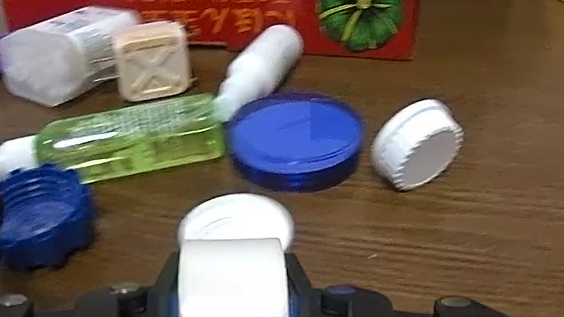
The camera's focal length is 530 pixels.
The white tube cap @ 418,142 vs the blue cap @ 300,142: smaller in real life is the white tube cap.
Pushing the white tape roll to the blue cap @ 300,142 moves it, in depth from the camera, farther
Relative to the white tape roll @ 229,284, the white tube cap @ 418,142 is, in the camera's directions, 8 centimeters right, 3 centimeters up and 11 centimeters forward.
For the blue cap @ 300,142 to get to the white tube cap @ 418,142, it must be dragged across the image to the right.
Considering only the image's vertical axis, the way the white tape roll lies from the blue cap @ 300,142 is down.
